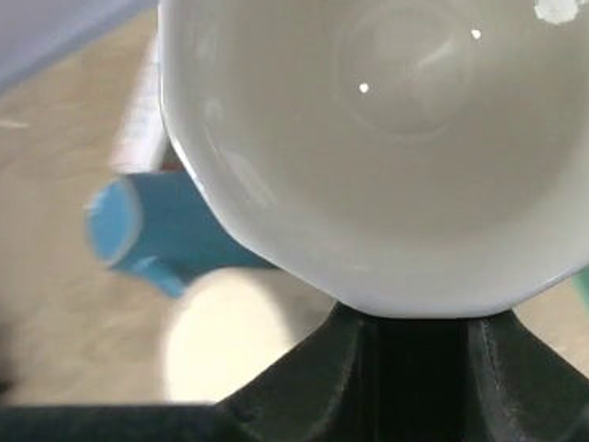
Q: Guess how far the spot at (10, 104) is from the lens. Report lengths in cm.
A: 78.4 cm
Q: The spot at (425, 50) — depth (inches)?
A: 4.5 in
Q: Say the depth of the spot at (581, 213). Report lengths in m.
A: 0.097 m
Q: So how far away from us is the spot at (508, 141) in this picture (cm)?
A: 10.8 cm
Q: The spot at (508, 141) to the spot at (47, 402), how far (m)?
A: 0.630 m
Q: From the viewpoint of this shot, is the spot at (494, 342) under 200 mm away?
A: Yes
